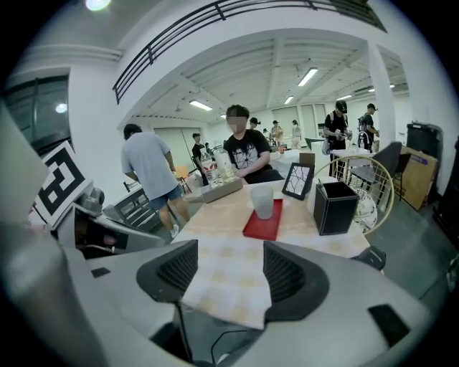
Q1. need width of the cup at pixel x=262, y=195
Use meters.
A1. 0.065 m.

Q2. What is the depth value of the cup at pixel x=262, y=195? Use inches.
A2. 13.7 in.

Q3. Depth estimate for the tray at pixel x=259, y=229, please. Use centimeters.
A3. 32.1 cm.

